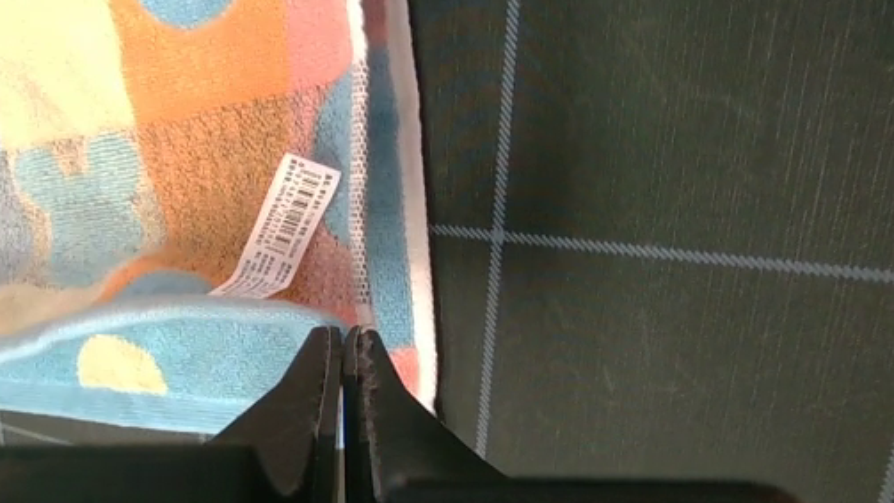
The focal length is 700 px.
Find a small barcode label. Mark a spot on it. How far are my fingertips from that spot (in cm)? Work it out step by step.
Where the fingertips would meet: pixel (343, 346), depth ≈ 14.9 cm
Small barcode label: pixel (304, 187), depth ≈ 20.5 cm
Ahead = object depth - fingertip depth = 20.5 - 14.9 = 5.6 cm
Right of the fingertips ≈ -1.2 cm
Down from the fingertips ≈ -4.0 cm
Total distance = √(ahead² + right² + down²) = √(5.6² + (-1.2)² + (-4.0)²) = 7.0 cm
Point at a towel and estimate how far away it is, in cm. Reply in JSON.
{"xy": [66, 50], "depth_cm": 22.8}
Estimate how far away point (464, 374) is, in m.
0.212
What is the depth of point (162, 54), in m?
0.214
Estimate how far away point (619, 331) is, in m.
0.190
